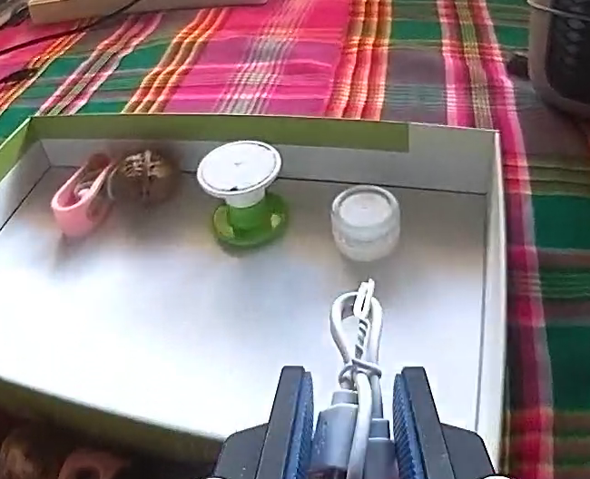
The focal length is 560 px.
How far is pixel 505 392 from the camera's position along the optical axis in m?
0.173

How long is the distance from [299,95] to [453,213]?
0.130m

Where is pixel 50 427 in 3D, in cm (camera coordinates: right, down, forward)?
(-8.2, 6.2, 16.5)

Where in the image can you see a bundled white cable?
[356, 362]

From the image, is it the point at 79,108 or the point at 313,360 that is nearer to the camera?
the point at 313,360

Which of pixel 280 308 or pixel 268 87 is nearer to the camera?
pixel 280 308

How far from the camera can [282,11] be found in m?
0.417

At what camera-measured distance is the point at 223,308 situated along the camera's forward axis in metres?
0.213

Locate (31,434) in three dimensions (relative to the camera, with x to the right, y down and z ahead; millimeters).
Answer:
(-86, 62, 158)

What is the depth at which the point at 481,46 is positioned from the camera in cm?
34.7

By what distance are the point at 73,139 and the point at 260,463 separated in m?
0.241

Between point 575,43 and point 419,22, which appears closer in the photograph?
point 575,43

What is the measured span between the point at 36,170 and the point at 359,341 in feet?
0.759

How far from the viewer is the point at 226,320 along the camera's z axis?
20.9 cm

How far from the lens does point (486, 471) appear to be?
79 millimetres

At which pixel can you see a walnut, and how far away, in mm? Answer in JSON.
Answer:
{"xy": [24, 457], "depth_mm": 148}

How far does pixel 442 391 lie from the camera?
0.175 meters

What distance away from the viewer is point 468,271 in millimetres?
209
